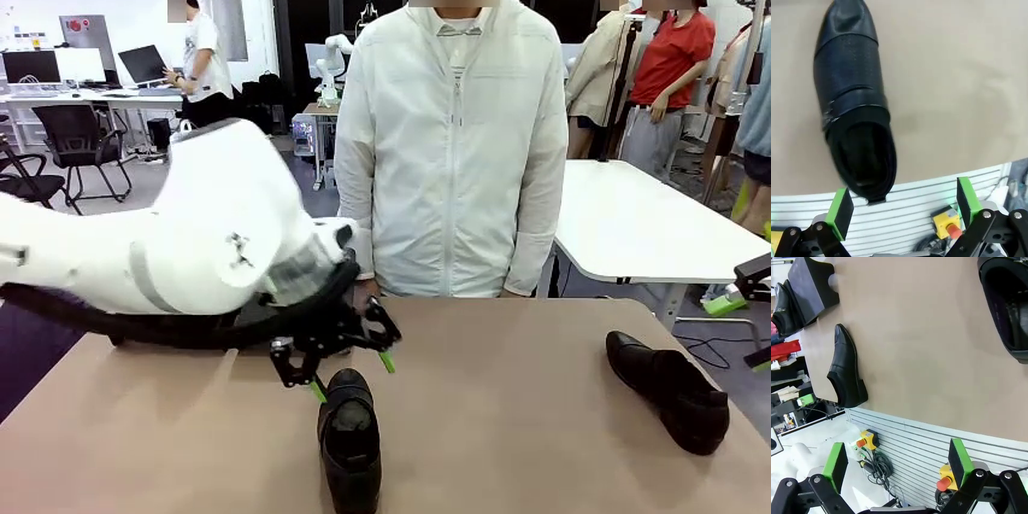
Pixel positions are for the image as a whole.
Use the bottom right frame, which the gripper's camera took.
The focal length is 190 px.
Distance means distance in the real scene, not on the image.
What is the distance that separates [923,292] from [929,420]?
290mm

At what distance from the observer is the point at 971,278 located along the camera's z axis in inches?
11.10

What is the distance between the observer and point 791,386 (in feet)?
6.375

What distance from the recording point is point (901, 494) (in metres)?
0.933

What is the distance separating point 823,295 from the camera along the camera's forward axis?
1.816 ft

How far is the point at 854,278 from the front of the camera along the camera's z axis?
1.668 feet

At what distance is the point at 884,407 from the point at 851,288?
378 mm

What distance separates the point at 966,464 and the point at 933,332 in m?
0.313

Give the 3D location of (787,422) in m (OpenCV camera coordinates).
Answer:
(-2.003, 0.651, 3.038)

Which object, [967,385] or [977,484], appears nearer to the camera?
[977,484]

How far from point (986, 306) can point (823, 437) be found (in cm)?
125.2

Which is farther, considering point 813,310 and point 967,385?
point 813,310

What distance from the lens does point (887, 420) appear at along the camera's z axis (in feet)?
2.743

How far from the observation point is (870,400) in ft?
2.037

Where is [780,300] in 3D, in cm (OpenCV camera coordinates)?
(-51.6, -37.5, 67.8)

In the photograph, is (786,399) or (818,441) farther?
(786,399)

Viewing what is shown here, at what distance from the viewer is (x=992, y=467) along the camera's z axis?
49.6cm
